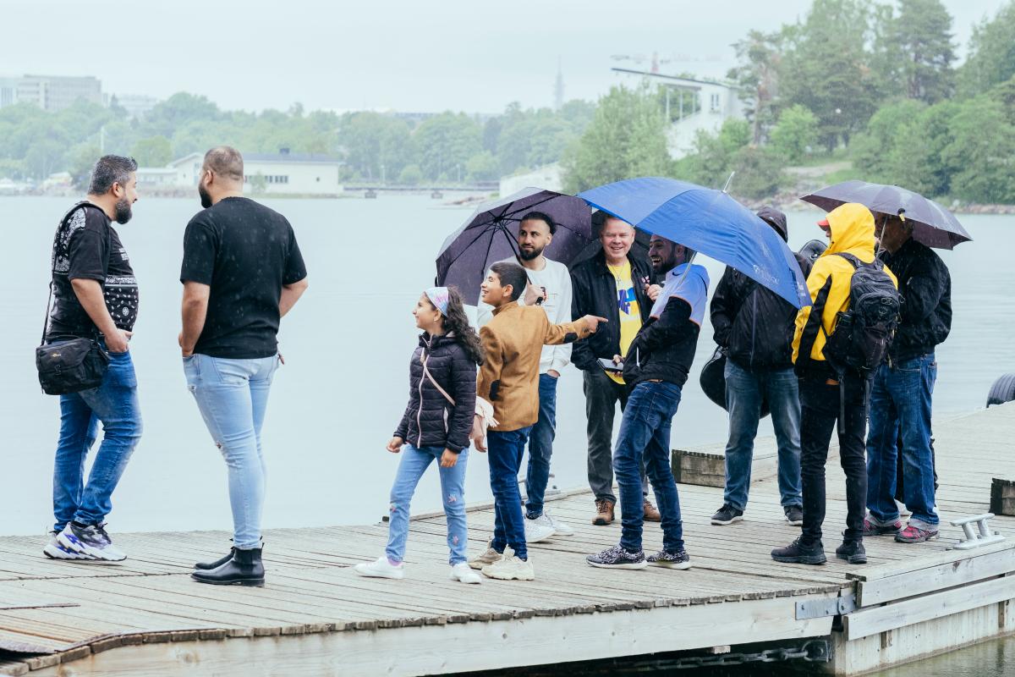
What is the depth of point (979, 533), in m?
13.081
